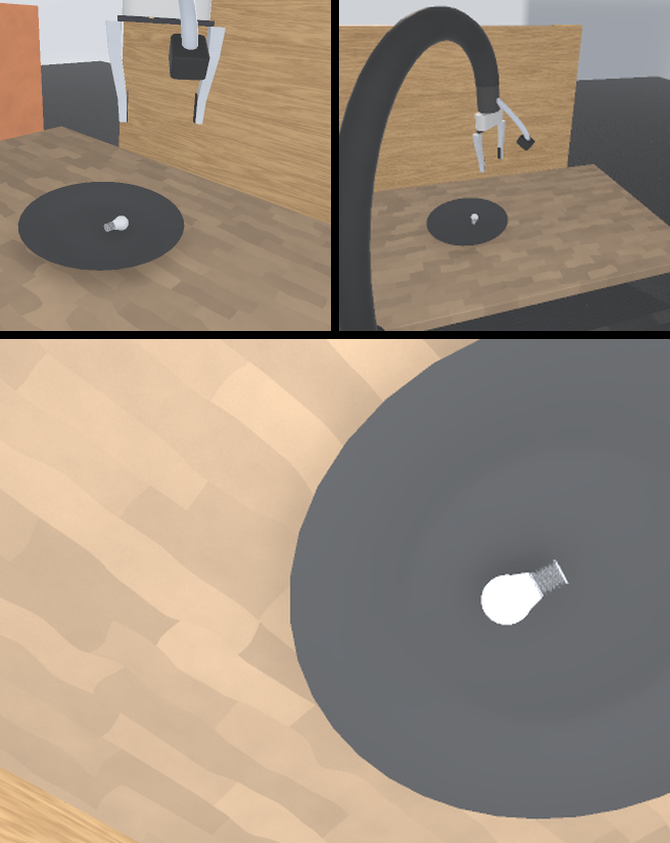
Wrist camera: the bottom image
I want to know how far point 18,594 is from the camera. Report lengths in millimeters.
About 301 mm.
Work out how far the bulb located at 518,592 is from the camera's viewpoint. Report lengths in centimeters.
The camera is 25.7 cm from the bulb located at 518,592.
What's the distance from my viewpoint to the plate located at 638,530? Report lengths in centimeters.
Approximately 26.0 cm.
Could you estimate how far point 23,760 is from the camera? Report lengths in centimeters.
Close to 34.8 cm.
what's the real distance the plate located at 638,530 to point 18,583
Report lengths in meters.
~0.275 m
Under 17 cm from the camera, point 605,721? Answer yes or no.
no
